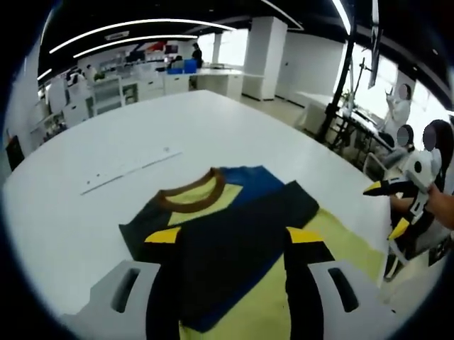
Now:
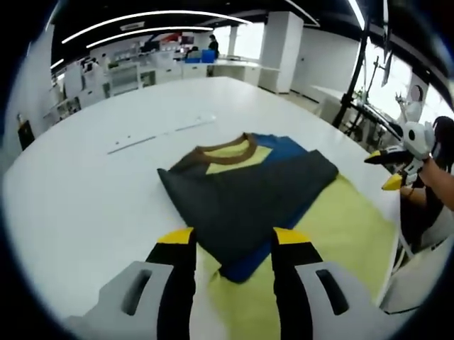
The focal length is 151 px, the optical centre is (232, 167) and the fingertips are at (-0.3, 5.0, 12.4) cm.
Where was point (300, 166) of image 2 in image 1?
[275, 204]
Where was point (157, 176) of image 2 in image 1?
[119, 231]
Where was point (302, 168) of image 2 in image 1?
[277, 207]
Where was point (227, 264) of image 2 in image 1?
[192, 317]
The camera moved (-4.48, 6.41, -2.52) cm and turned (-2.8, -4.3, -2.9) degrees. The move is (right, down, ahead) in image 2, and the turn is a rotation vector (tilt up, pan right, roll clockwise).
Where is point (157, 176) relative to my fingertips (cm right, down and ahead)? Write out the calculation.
Same point in image 1: (119, 231)
Lens distortion: too large to triangulate
Estimated depth ≈ 23.3 cm
Right of the camera ≈ -12.7 cm
Down from the camera ≈ 1.4 cm
From the fingertips = (right, down, depth) - fingertips = (-12.7, 1.4, 23.3) - (-0.3, 5.0, 12.4) = (-12.4, -3.6, 10.9) cm
Would closing now pinch that exact spot? no
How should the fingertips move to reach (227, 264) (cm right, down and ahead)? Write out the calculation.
Same point in image 1: (192, 317)
Lens distortion: too large to triangulate
Estimated depth ≈ 14.0 cm
Right of the camera ≈ -0.6 cm
Down from the camera ≈ 10.6 cm
From the fingertips = (right, down, depth) - fingertips = (-0.6, 10.6, 14.0) - (-0.3, 5.0, 12.4) = (-0.3, 5.6, 1.6) cm
Would closing now pinch that exact spot? no
